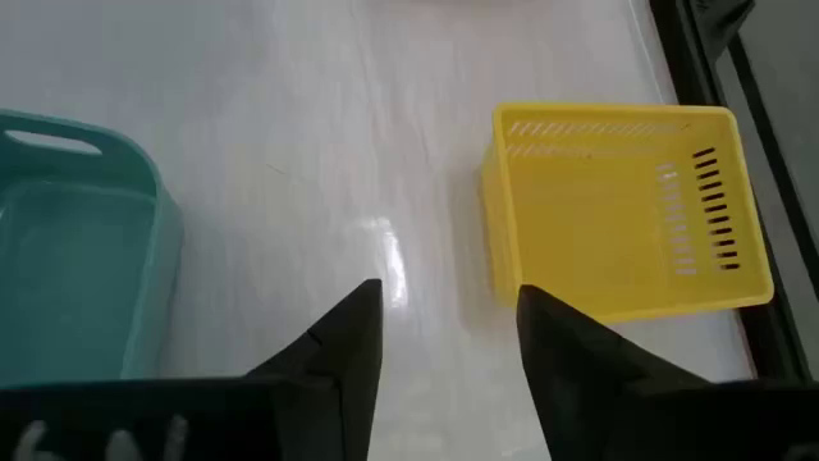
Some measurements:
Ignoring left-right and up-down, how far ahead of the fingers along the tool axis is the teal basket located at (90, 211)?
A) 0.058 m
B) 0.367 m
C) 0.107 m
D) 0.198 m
C) 0.107 m

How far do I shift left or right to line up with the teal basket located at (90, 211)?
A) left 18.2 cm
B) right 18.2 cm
A) left 18.2 cm

